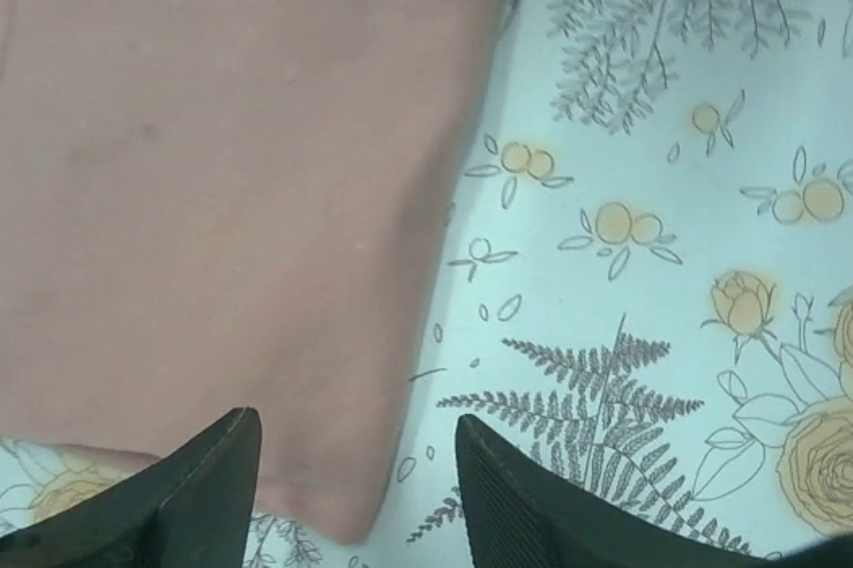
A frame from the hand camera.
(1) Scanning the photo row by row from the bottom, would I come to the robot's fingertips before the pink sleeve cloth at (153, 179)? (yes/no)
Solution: Yes.
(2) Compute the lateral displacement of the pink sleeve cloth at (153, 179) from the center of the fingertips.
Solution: 70 millimetres left, approximately.
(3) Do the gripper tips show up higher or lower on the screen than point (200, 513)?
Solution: In the image, the gripper tips appear higher than point (200, 513).
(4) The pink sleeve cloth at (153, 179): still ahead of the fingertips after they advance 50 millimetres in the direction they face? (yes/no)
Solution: yes
